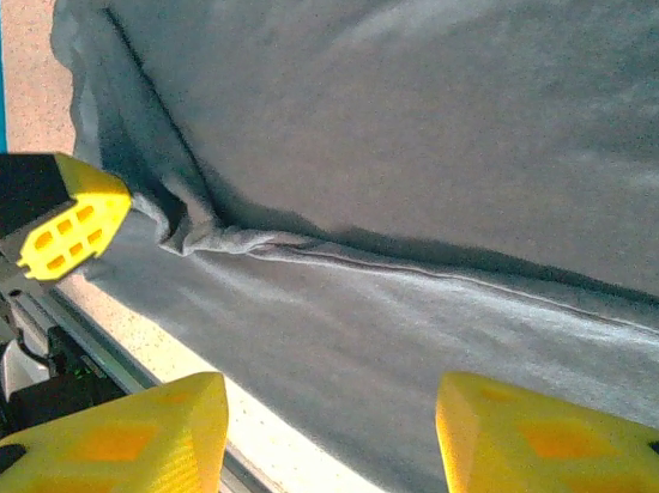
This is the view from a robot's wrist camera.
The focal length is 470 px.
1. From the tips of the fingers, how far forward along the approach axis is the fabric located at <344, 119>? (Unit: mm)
148 mm
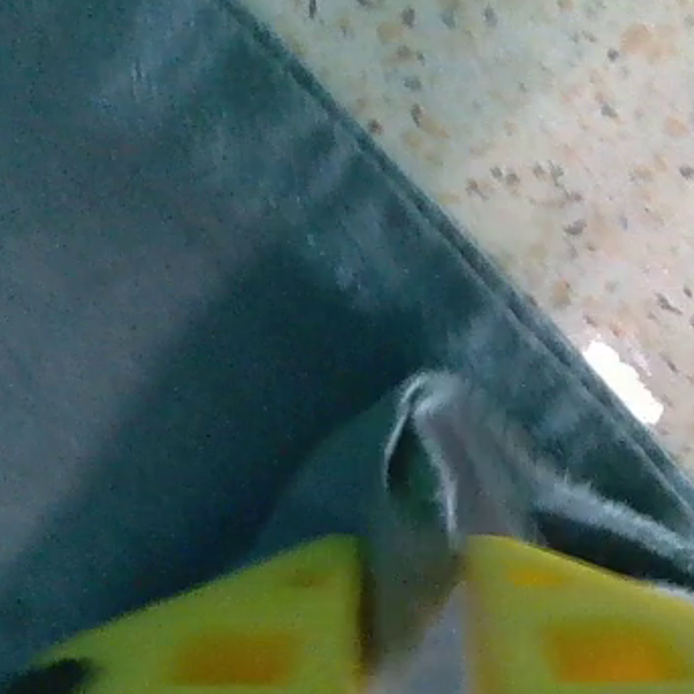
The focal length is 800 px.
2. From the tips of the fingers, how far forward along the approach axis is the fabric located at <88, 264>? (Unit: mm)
47 mm
